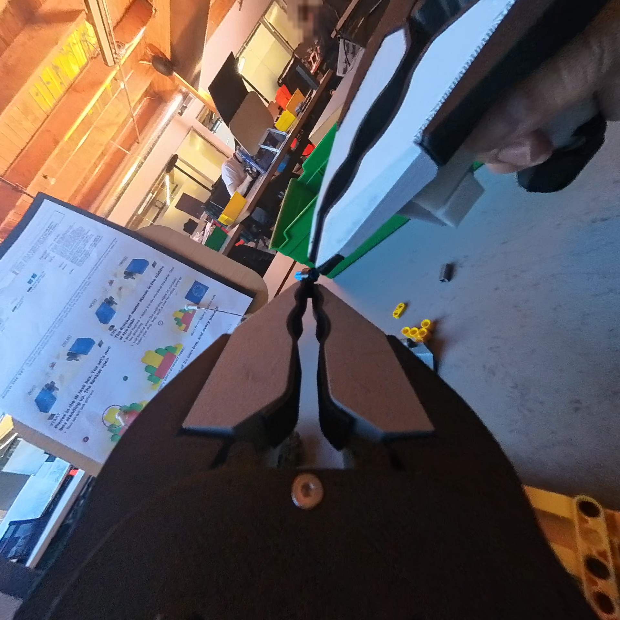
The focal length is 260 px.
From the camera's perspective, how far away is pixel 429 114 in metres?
0.08

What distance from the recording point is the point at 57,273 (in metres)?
0.40

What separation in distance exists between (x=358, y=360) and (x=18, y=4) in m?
5.27

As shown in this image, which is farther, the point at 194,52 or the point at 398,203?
the point at 194,52

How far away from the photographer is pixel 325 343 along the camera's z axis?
9.2 centimetres

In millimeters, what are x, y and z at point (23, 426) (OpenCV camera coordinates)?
(-376, 153, 341)

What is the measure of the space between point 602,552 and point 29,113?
608.9cm

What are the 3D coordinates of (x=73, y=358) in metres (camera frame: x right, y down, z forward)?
(-0.327, 0.068, 0.360)

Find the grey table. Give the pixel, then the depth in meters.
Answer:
(520, 335), 0.160 meters

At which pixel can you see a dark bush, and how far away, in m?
(446, 272), 0.220 m

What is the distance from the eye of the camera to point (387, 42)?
11.3 cm

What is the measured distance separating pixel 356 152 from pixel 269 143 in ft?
6.93

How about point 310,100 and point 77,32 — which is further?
point 77,32

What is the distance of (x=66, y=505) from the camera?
1464 mm

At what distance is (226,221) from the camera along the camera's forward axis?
6.759 feet

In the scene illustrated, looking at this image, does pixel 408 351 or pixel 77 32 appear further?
pixel 77 32

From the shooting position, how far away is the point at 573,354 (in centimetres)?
13.6

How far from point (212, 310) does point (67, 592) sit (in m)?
0.36

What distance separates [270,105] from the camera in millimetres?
4447
